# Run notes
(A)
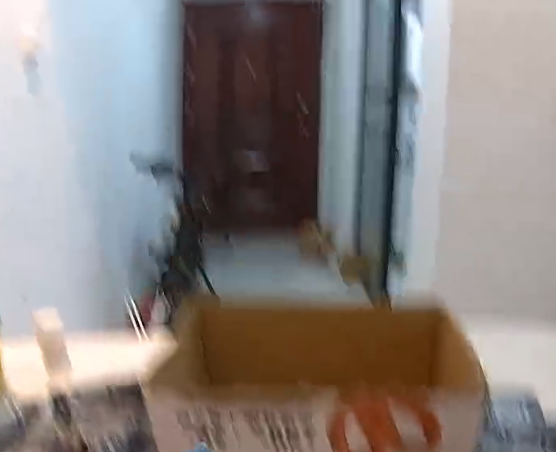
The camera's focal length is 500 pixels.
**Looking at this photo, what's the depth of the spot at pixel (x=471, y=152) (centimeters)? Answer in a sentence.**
The depth is 160cm.

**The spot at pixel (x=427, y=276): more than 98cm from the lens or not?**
yes

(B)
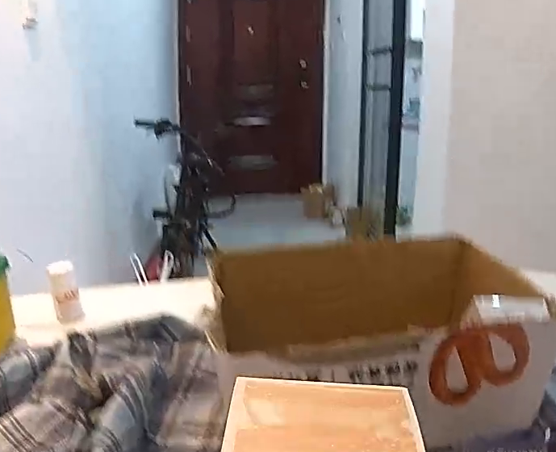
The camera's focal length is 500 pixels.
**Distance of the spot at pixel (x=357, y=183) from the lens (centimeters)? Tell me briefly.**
Somewhere near 337cm.

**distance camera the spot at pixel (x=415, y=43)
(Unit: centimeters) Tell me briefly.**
Looks like 246cm.

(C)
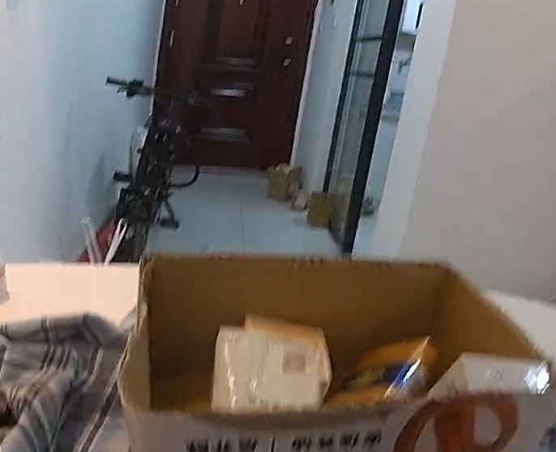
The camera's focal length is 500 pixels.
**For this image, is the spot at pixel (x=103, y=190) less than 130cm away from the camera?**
no

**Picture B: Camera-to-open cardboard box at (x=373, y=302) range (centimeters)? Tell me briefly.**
Maybe 39cm.

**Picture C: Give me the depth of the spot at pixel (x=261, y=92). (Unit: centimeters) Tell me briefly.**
Approximately 406cm.

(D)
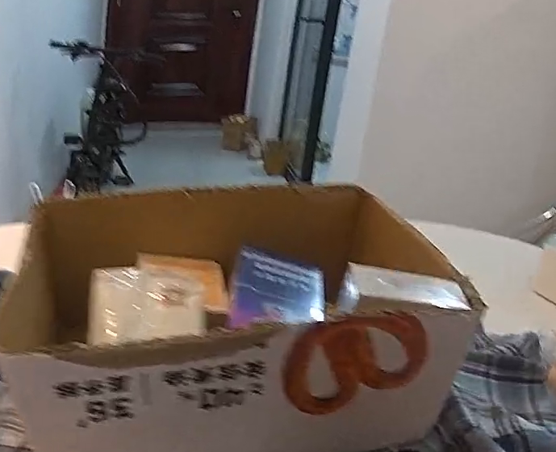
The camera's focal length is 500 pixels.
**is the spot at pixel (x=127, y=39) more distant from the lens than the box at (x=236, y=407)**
yes

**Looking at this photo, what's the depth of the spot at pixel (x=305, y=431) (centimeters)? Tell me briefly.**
Looks like 22cm.

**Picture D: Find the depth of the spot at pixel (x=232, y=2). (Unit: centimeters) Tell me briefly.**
377cm or so.

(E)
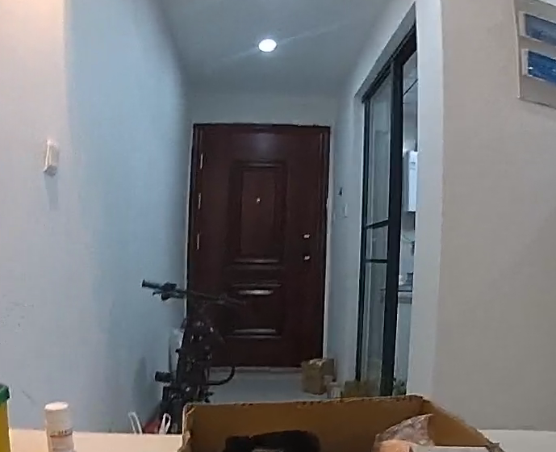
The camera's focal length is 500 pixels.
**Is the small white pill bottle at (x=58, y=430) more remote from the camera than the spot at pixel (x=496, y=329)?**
no

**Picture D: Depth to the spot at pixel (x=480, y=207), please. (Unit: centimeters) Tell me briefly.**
Around 180cm.

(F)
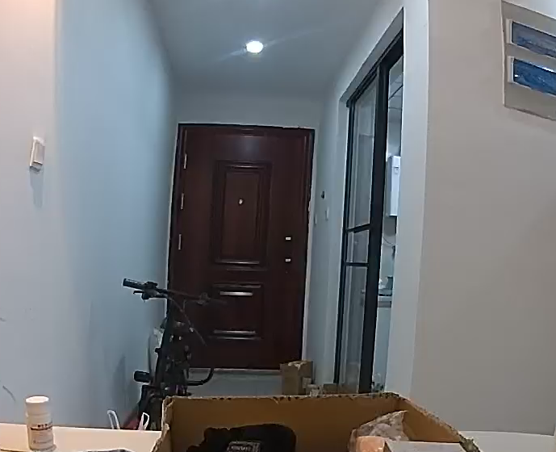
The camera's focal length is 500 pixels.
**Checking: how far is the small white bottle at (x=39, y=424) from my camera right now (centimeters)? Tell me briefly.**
49cm.

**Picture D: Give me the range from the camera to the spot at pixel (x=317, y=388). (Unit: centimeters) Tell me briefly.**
21cm, roughly.

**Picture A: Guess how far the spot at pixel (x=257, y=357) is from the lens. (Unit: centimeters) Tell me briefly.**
Somewhere near 37cm.

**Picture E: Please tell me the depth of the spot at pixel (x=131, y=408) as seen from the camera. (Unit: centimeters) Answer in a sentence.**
The camera is 226cm from the spot at pixel (x=131, y=408).

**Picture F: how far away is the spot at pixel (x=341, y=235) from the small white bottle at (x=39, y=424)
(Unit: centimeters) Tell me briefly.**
approx 302cm

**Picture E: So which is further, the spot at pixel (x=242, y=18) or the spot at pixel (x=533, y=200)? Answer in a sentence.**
It's the spot at pixel (x=242, y=18).

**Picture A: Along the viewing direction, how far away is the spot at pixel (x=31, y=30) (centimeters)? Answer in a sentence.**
I'd estimate 125cm.

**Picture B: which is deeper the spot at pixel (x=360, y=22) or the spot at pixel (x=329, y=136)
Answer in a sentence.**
The farther one is the spot at pixel (x=329, y=136).

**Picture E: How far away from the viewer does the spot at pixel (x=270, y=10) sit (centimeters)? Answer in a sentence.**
It's about 281cm away.

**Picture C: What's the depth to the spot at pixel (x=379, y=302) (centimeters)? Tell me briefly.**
Roughly 32cm.

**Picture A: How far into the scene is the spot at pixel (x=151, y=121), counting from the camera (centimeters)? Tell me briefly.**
About 306cm.

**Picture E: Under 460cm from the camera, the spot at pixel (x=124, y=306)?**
yes

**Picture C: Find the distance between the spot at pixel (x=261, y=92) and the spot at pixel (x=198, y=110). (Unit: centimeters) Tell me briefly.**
53cm

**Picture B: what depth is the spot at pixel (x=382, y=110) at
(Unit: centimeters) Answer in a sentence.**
It's roughly 282cm from the lens.

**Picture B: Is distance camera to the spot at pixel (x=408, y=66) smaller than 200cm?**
no

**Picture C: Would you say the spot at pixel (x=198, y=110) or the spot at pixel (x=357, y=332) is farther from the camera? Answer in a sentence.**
It's the spot at pixel (x=198, y=110).

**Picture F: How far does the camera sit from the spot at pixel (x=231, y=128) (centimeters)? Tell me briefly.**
About 440cm.

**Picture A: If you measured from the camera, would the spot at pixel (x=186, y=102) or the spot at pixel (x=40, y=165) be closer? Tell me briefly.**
Closer: the spot at pixel (x=40, y=165)

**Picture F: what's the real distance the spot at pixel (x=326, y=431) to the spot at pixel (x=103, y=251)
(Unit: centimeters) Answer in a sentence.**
My estimate is 201cm.

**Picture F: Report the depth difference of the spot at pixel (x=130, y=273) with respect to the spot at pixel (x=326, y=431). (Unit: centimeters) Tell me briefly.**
By about 238cm.

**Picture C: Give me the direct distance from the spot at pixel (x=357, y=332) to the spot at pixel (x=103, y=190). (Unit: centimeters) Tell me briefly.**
Somewhere around 248cm.

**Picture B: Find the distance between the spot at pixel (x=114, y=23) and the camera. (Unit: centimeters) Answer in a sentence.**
It's 211cm away.

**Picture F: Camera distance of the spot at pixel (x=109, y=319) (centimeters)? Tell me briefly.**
Looks like 230cm.

